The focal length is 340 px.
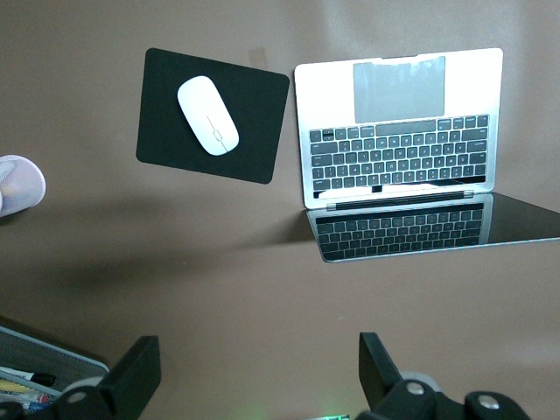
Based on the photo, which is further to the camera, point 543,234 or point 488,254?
point 488,254

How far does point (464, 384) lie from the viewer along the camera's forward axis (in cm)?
63.2

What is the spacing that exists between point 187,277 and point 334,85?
14.84 inches

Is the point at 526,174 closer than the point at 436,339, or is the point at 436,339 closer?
the point at 526,174

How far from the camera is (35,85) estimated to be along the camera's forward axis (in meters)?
0.475

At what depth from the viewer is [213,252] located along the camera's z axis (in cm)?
54.7

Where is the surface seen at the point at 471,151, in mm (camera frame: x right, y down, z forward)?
(288, -95, 515)

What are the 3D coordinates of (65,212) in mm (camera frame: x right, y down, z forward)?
(-338, -3, 522)

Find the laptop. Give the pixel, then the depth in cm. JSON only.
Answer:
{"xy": [397, 122], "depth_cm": 50.0}

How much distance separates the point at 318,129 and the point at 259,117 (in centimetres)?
8.9

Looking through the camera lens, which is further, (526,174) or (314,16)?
(526,174)

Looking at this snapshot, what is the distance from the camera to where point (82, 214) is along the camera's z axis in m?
0.524

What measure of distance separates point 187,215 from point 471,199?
0.440 metres

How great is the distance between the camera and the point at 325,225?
0.453 m

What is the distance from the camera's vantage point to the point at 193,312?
574mm

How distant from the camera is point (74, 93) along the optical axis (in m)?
0.480

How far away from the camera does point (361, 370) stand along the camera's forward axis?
14.3 centimetres

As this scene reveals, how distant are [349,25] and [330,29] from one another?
0.090ft
